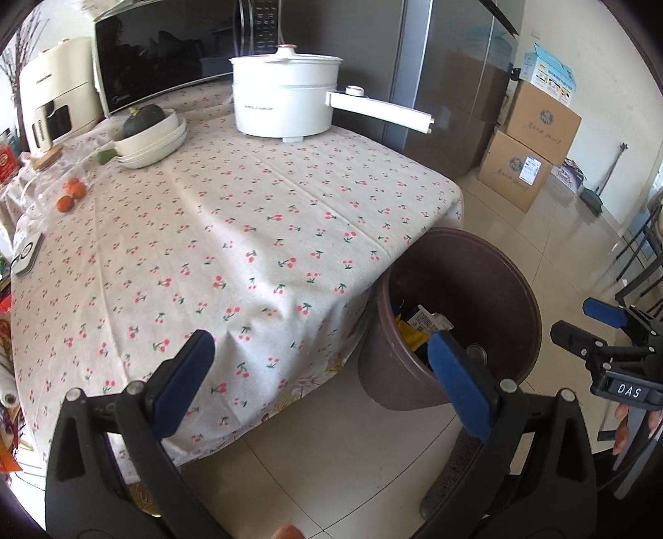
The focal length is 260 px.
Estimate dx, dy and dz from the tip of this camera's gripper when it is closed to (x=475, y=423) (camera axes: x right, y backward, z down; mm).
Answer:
(51, 71, 18)

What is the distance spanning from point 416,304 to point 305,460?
1.258 feet

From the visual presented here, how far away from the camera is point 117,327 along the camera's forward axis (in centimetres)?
19.8

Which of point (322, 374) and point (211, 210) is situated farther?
point (322, 374)

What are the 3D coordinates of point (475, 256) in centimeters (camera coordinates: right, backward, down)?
(25.5, -36.6, -0.8)

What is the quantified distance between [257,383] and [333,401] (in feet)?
0.974

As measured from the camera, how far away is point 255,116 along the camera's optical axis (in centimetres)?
42.3

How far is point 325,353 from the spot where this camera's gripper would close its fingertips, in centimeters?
19.4

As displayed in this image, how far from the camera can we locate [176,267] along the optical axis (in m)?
0.256

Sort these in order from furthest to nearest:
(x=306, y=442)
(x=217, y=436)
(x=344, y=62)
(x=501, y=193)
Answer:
(x=501, y=193) → (x=344, y=62) → (x=306, y=442) → (x=217, y=436)

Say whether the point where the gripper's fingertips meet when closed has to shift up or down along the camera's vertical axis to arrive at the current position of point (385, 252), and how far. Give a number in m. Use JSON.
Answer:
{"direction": "up", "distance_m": 0.044}

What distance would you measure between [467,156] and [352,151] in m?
0.801

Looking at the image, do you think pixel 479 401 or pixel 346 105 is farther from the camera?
pixel 346 105

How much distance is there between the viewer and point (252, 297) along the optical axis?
23.7 centimetres

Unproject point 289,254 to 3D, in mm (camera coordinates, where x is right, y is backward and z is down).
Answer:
(-32, -260, -6)

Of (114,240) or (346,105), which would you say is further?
(346,105)

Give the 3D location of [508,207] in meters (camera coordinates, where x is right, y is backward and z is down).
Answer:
(0.890, -0.950, -0.254)

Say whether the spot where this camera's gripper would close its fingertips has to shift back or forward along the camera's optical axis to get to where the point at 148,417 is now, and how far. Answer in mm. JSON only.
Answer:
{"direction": "back", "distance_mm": 77}

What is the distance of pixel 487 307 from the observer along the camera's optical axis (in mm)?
378

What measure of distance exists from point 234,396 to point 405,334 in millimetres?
356

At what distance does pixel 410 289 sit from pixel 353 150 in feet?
0.936

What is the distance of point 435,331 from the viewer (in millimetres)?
462

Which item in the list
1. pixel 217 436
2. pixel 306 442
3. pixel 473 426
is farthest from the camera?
pixel 306 442

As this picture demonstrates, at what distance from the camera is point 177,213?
0.316 m

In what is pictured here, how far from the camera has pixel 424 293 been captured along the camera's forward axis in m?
0.466

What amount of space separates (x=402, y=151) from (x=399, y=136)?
0.040 m

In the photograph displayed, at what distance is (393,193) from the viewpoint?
359mm
